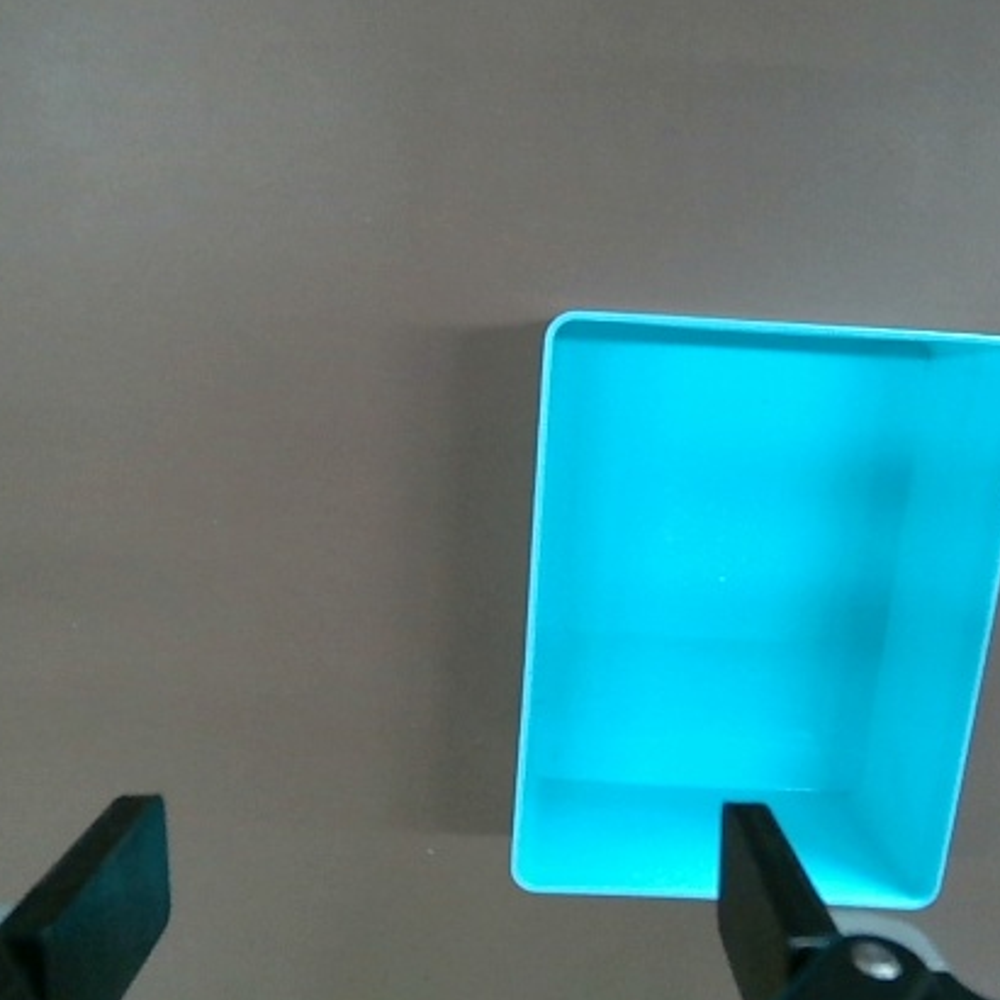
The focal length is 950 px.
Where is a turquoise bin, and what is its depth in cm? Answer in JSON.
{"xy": [777, 502], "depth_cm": 57.0}
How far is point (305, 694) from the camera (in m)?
0.60
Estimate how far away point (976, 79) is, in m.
0.52
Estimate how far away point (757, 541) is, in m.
0.58
